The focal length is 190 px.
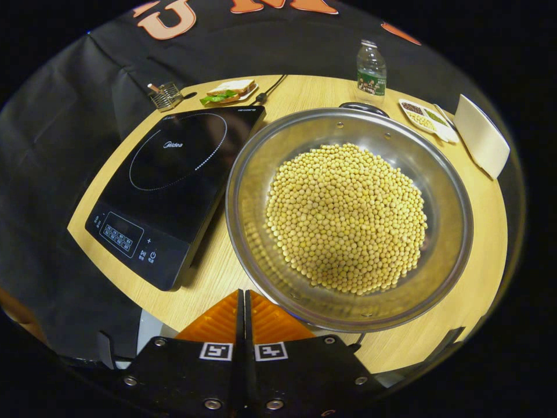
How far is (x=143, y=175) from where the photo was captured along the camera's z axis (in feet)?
0.835

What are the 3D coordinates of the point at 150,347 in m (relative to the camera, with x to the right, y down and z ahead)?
(-0.048, 0.064, 0.044)

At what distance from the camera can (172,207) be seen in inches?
8.50

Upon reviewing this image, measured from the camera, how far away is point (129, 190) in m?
0.242

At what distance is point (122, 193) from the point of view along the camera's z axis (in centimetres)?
24.2

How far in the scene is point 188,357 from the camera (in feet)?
0.149

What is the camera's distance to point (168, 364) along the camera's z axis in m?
0.037

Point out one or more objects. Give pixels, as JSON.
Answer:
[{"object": "pot", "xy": [247, 197]}, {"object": "water bottle", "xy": [371, 68]}, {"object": "white box", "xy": [481, 136]}, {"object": "table", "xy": [477, 245]}, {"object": "black handle", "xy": [364, 107]}, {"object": "divided dish", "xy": [425, 119]}]

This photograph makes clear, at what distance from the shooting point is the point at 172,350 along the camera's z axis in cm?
4.6

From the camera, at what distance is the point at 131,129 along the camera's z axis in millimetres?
726

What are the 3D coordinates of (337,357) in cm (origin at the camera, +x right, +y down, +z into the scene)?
(3.0, 6.6, 5.2)
